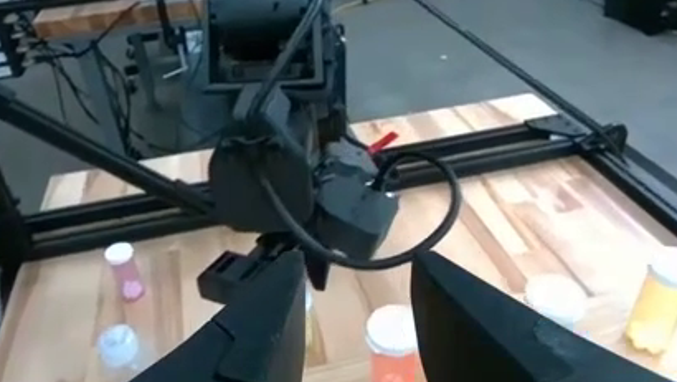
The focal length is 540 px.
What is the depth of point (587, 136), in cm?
72.2
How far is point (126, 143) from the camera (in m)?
1.711
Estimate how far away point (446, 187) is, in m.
0.693
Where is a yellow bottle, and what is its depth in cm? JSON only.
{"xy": [676, 273], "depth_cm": 27.2}
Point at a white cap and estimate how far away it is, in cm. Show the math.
Position in the image: (390, 323)
Endpoints: (392, 305), (392, 356)
Size in pixels = 356 − 305 = 51 px
Physical size ≈ 2.5 cm
Distance = focal length × physical size ÷ size in pixels = 540 × 2.5 ÷ 51 = 26.5 cm
